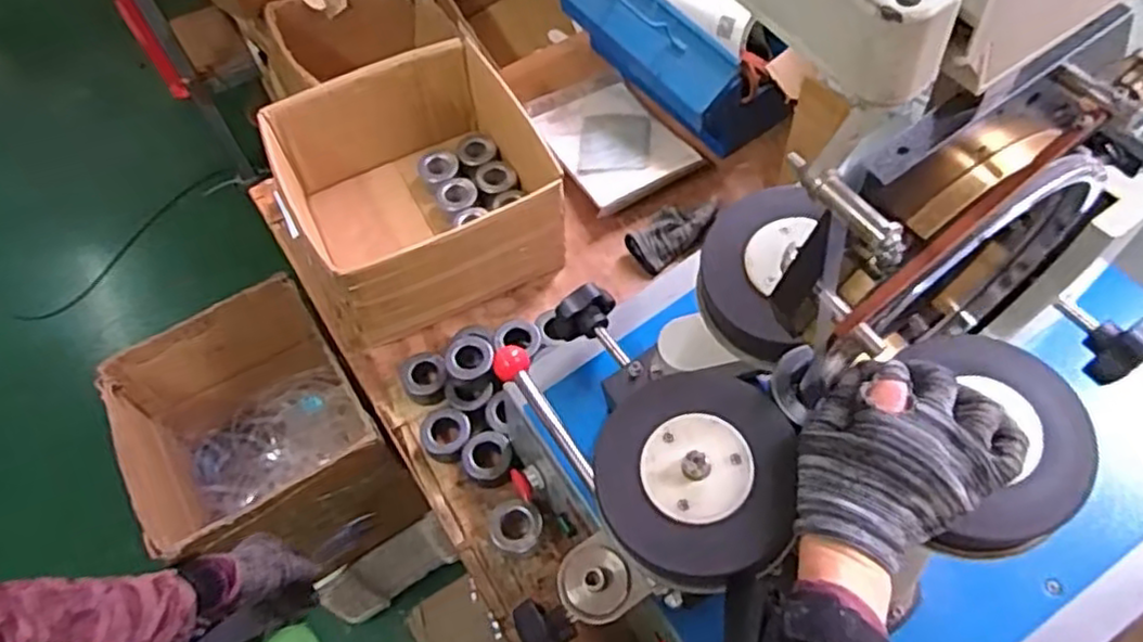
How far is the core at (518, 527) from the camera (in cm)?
86.0
